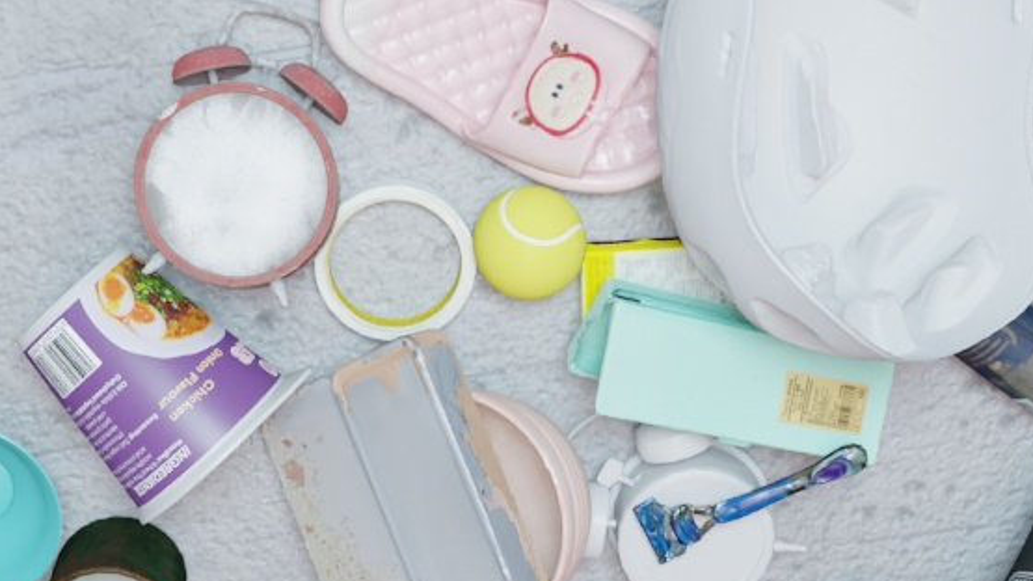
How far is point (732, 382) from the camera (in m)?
0.953
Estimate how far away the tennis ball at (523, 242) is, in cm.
97.7
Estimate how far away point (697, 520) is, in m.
0.997
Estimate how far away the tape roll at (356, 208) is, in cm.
99.9
